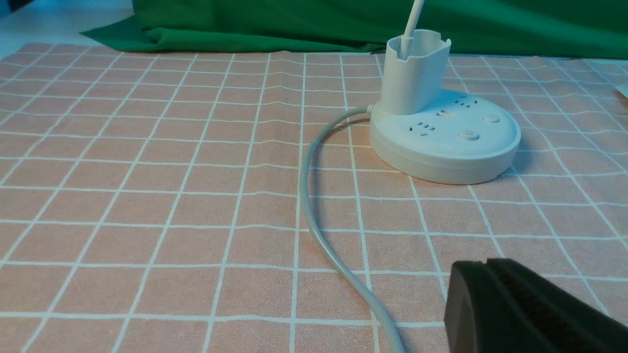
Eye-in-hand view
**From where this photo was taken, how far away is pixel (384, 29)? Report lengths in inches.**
24.2

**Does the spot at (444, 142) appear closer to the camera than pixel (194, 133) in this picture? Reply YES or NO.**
YES.

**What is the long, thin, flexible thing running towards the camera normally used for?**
It looks like a cord, which is normally used to carry electricity to a device.

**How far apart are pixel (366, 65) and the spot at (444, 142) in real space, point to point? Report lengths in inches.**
9.6

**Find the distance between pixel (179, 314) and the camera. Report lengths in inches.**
10.5

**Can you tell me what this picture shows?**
A white device with a round base, an upright holder and a thin rod sits on a pinkish surface with a pale grid pattern, with a cord running from it towards the camera, green fabric behind and a dark gripper part at the lower right.

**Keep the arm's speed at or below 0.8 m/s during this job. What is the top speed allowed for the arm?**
The top speed allowed is 0.8 m/s.

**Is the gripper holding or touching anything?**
No, the gripper does not appear to be holding or touching anything.

